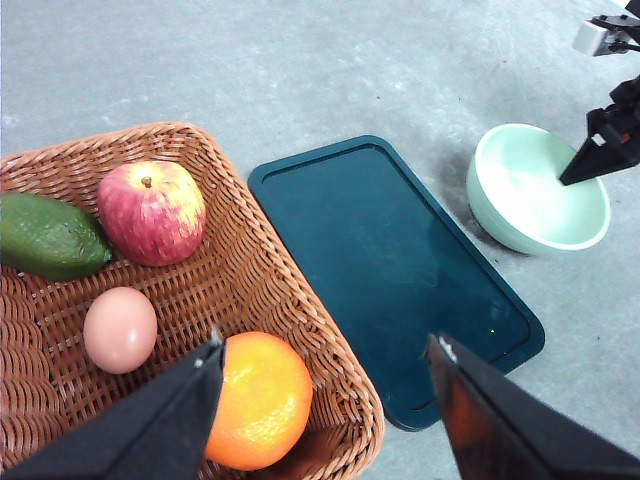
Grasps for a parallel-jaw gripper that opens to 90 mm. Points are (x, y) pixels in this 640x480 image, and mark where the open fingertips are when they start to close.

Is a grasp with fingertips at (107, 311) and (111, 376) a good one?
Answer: No

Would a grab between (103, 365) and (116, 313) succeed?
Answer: No

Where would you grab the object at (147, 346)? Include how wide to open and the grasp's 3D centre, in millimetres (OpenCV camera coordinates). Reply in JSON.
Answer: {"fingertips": [[73, 340], [176, 339]], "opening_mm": 64, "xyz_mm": [-141, 68, 310]}

